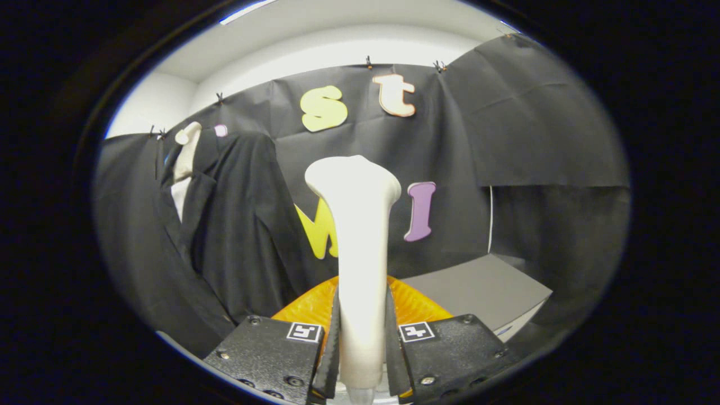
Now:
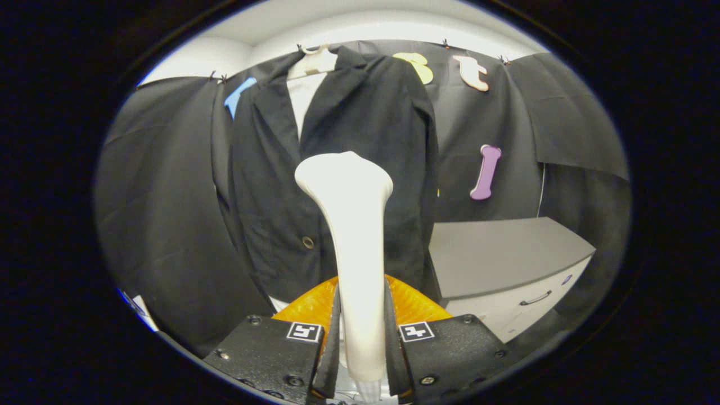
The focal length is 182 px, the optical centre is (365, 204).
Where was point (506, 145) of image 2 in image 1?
[441, 176]
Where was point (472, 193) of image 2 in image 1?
[407, 236]
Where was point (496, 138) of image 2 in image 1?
[428, 170]
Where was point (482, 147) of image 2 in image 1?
[410, 187]
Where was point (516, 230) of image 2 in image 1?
[442, 290]
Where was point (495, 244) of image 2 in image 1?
hidden
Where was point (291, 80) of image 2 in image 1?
[175, 183]
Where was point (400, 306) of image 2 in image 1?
on the gripper
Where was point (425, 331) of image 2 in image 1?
on the gripper
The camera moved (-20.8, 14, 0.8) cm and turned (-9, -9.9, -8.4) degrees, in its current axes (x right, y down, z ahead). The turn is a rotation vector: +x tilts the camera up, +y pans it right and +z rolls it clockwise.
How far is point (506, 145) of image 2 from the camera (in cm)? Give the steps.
Same point in image 1: (441, 176)
Lens distortion: too large to triangulate
Depth by eye ≈ 64.1 cm
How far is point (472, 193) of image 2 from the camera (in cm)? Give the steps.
Same point in image 1: (407, 236)
Lens distortion: too large to triangulate
Depth by eye ≈ 74.9 cm
